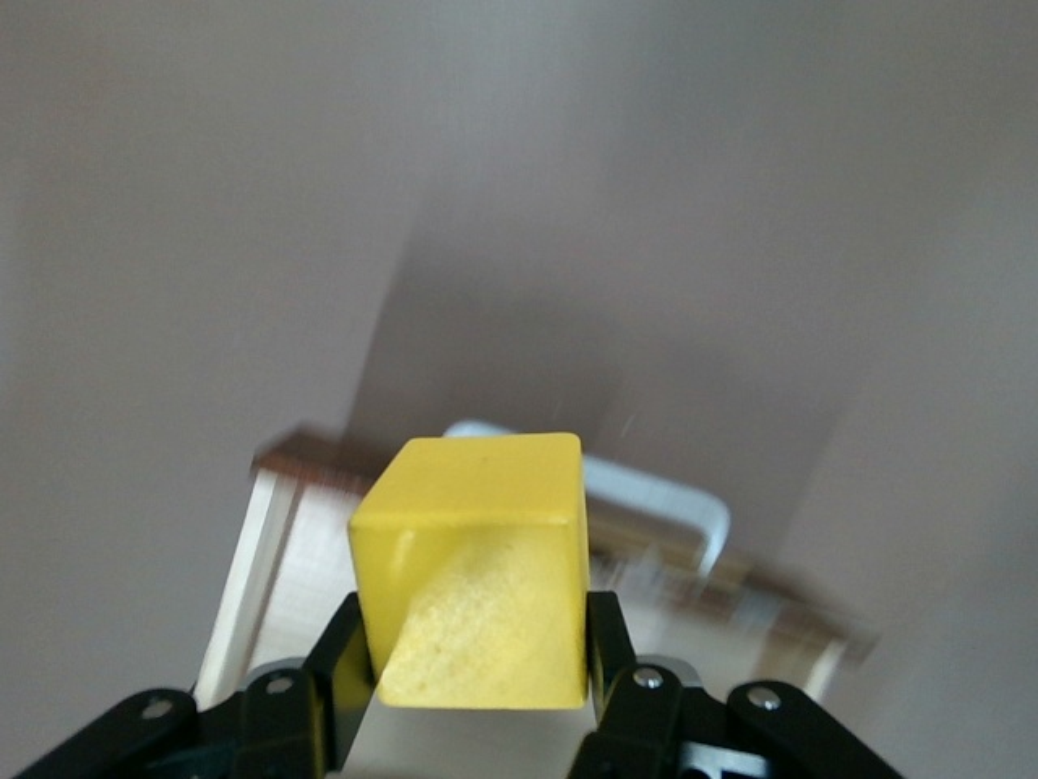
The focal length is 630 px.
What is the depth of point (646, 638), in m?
0.377
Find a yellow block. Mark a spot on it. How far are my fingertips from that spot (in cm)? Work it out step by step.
Where the fingertips would meet: at (481, 620), depth ≈ 16.4 cm
Yellow block: at (471, 531), depth ≈ 13.0 cm
Ahead = object depth − fingertip depth = 13.0 − 16.4 = -3.4 cm
Right of the fingertips ≈ 0.0 cm
Down from the fingertips ≈ -3.1 cm
Distance = √(ahead² + right² + down²) = √((-3.4)² + 0.0² + (-3.1)²) = 4.6 cm
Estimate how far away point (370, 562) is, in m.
0.134
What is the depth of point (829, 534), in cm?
49.8
